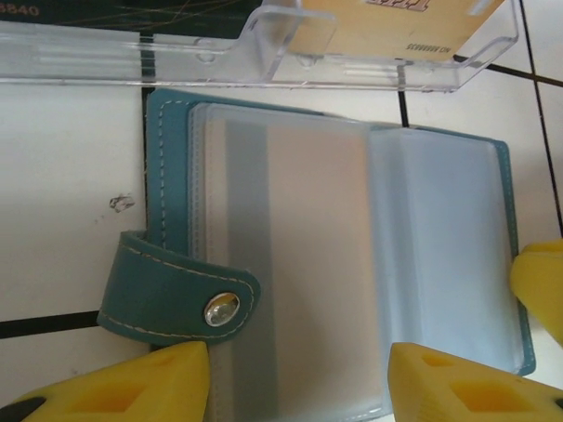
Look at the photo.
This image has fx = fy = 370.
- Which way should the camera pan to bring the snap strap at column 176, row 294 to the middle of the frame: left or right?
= left
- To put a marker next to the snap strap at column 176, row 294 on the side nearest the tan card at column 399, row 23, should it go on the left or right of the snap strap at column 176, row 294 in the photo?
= right
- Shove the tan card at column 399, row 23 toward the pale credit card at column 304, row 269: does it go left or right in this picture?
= left
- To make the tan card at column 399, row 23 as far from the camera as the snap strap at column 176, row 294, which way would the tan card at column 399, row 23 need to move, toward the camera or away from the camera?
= toward the camera
